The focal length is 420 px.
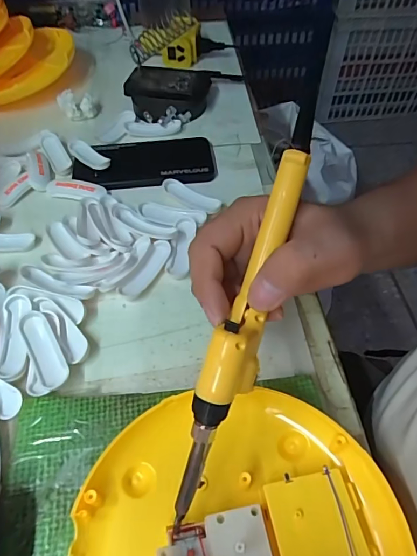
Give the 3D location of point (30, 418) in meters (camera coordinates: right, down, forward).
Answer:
(-0.127, 0.101, 0.298)

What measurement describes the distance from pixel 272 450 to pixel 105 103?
0.50 meters

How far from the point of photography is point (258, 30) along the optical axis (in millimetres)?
1378

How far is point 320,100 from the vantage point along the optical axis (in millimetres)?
1637

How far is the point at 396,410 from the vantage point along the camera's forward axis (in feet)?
1.04

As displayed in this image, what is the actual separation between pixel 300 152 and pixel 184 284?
19.0 centimetres

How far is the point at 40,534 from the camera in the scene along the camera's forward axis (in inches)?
10.07

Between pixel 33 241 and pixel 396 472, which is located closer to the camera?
pixel 396 472

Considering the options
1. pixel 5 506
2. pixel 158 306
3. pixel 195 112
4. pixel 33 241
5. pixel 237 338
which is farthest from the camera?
pixel 195 112

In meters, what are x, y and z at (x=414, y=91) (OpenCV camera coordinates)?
(0.811, -0.735, 1.644)

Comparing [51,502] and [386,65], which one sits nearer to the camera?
[51,502]

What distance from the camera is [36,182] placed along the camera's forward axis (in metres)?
0.46

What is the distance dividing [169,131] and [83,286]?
0.26 meters

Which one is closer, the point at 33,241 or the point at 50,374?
the point at 50,374

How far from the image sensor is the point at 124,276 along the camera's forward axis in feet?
1.26

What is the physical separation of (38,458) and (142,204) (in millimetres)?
257

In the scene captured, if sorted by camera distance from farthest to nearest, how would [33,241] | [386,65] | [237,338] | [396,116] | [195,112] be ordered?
[396,116], [386,65], [195,112], [33,241], [237,338]

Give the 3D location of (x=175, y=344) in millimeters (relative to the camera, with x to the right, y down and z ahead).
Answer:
(-27, 56, 352)

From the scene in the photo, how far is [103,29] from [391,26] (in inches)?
44.68

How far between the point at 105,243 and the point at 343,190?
0.65 metres

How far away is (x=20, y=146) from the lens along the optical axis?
20.01 inches

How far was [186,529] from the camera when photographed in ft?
0.76

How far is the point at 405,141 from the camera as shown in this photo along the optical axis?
169.2 cm
